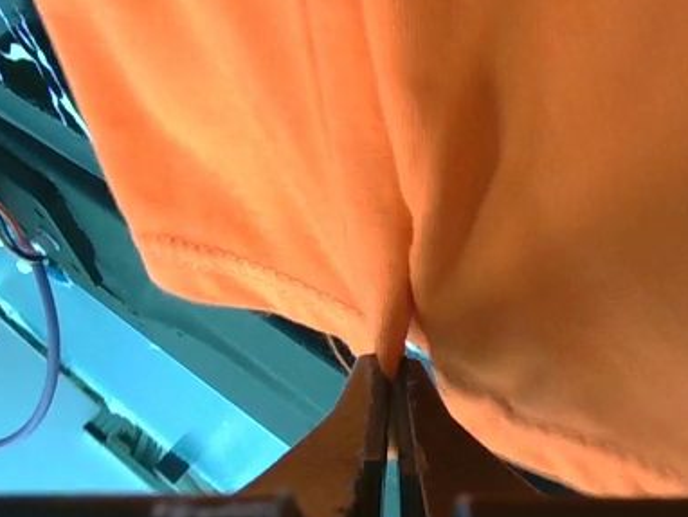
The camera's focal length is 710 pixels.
1. How much distance separates the camera from the surface at (467, 451)? Tell me briefly.
9.2 cm.
2. Does the surface at (45, 154) or the surface at (245, 231) sit farther from the camera? Answer in a sentence.
I think the surface at (45, 154).
3. Ranking the surface at (60, 9) and the surface at (622, 150) by distance from the camera, which comes out farther? Answer in a sentence.
The farther one is the surface at (60, 9).
4. So how far away from us is the surface at (606, 226) in this picture? Tell me briefly.
Close to 9.8 cm.
5. camera to the surface at (647, 335) distance pls
Tell me briefly.
About 10.6 cm from the camera.
